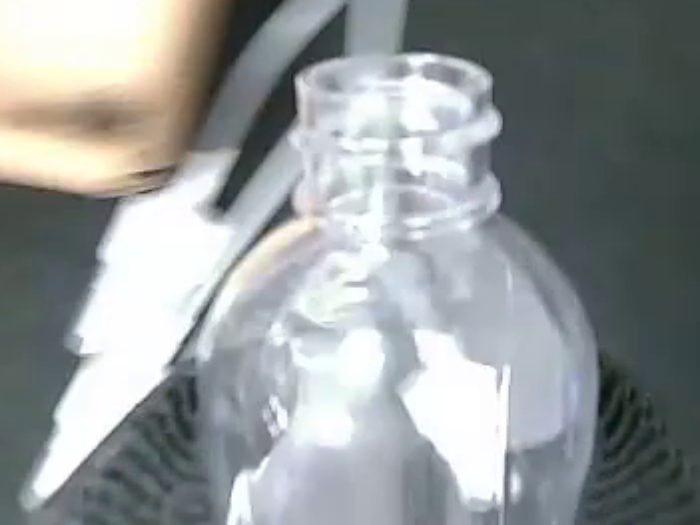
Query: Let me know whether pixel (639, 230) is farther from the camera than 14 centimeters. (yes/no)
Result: Yes.
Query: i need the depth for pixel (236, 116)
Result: 24.7 centimeters.
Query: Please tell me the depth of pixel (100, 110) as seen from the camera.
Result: 24.5 centimeters.
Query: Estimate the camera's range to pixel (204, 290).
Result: 25.4 centimeters.
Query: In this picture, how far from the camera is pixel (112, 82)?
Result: 24.5 centimeters.
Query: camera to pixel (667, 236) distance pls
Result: 25.3 centimeters.
